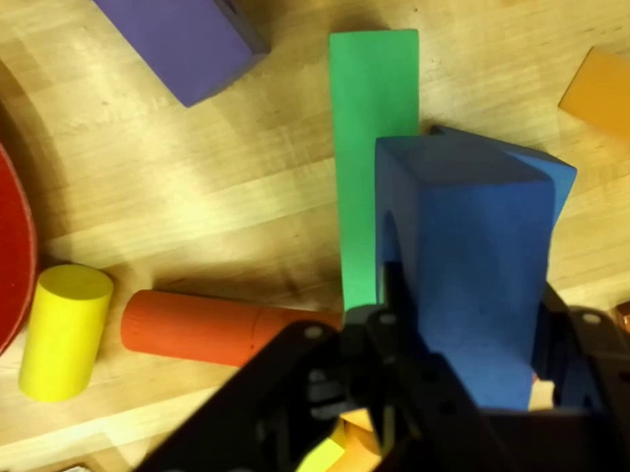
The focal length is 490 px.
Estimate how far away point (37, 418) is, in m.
0.341
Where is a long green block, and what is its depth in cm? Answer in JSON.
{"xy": [372, 55], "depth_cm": 19.9}
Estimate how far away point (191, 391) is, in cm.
34.5
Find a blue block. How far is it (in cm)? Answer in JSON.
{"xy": [465, 202], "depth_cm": 12.6}
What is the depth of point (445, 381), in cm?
9.4
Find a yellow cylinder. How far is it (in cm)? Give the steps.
Location: (74, 287)
Edges: (47, 401), (79, 266)
Size in pixels = sqrt((79 - 47)^2 + (401 - 266)^2) = 139 px
True size: about 8.1 cm
Distance from the camera = focal length * true size / size in pixels = 490 * 8.1 / 139 = 28.6 cm
